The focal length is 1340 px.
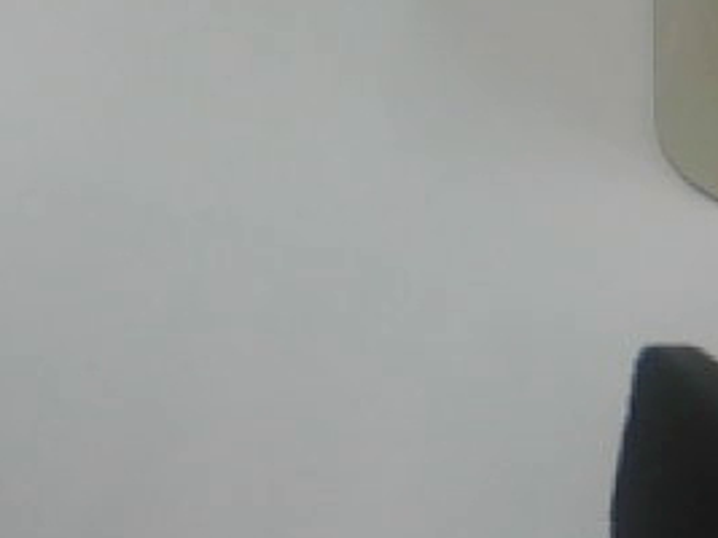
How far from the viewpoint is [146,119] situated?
41.6cm

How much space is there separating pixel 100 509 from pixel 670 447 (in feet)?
0.831

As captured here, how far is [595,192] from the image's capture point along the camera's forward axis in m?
0.420

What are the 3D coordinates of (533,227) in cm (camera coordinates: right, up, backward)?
(5.2, 1.3, -41.0)

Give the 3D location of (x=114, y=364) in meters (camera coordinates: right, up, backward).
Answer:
(-0.067, -0.026, -0.368)

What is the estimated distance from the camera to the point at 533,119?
434mm

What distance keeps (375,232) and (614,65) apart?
10.9 centimetres

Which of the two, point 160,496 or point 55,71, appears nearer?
point 160,496

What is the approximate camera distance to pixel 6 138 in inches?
16.00

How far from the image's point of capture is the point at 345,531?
1.151 ft

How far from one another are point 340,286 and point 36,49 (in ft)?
0.428

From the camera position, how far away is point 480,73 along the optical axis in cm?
44.2

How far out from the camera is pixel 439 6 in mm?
457

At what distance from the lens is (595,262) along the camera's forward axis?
15.96 inches

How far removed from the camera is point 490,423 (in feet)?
1.221

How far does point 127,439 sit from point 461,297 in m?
0.103

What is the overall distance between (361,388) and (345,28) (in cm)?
13.5

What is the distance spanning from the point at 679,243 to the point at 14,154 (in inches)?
7.93

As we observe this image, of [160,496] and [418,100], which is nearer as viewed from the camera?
[160,496]

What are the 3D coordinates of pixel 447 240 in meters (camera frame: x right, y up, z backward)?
(0.026, 0.009, -0.404)
